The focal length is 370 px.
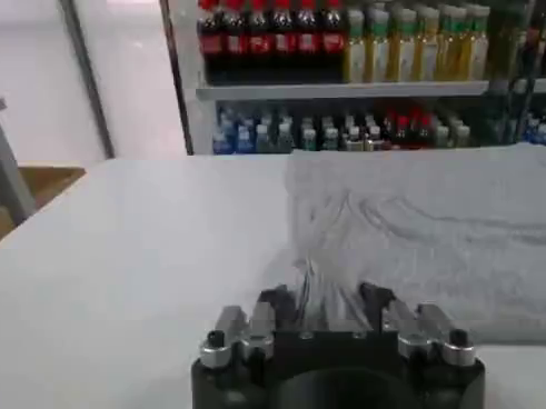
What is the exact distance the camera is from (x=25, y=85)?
1.83 meters

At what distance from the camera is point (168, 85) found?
1.78 metres

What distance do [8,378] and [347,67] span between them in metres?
1.09

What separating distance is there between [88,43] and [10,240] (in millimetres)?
1714

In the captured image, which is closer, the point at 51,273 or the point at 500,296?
the point at 500,296

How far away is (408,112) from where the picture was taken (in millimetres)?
1198

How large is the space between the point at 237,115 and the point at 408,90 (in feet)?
2.03

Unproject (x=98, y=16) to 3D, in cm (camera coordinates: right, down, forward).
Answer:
(-75.5, -81.9, 166.4)

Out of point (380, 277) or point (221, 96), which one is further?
point (221, 96)

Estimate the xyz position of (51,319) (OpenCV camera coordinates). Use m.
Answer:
(-0.131, 0.069, 0.228)

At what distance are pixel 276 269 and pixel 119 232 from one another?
0.14 m

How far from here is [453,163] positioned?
1.282ft

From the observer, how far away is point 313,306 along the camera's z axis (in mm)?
207

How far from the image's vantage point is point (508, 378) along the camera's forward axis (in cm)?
16.7

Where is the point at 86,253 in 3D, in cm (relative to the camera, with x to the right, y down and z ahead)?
(-13.9, 3.7, 28.6)

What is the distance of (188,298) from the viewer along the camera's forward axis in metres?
0.24

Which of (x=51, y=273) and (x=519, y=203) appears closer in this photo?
(x=51, y=273)

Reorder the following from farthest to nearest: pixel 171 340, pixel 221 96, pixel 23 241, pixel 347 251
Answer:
pixel 221 96, pixel 23 241, pixel 347 251, pixel 171 340

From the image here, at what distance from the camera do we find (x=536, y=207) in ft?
0.99

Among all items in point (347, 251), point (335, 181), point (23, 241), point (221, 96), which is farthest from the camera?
point (221, 96)

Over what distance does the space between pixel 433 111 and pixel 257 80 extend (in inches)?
25.65

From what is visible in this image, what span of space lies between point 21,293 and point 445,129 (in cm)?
118.7

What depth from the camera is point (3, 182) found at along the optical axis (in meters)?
0.89
